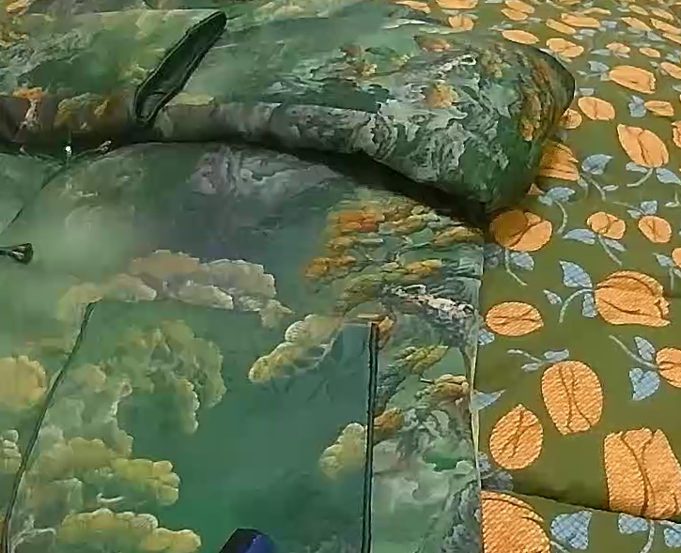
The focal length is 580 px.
Operator: At what distance from the camera does the spot at (188, 298) appear?
Robot: 26.9 cm
Operator: Which of the spot at (441, 207) and the spot at (593, 83) is at the greater distance from the camera?
Robot: The spot at (593, 83)
Operator: Estimate the camera's range to the spot at (541, 266).
Robot: 33.6 cm
Operator: Please give distance of the spot at (441, 207) from the spot at (541, 266).
Robot: 7.1 cm
Operator: How much farther into the scene does the spot at (540, 148) lie than the spot at (502, 404)?
Robot: 8.3 cm
Operator: Estimate the camera's range to the spot at (195, 342).
Robot: 25.1 cm
Operator: what is distance between the spot at (502, 404) and the spot at (593, 83)
Robot: 38.4 cm
